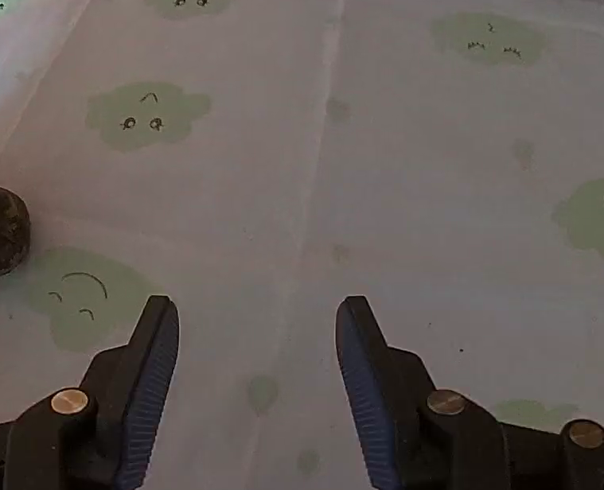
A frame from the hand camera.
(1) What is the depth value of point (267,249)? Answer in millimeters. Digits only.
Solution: 198
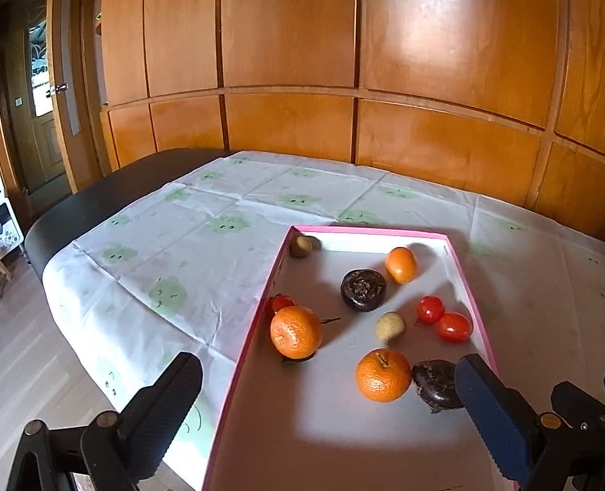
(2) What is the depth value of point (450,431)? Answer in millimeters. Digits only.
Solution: 166
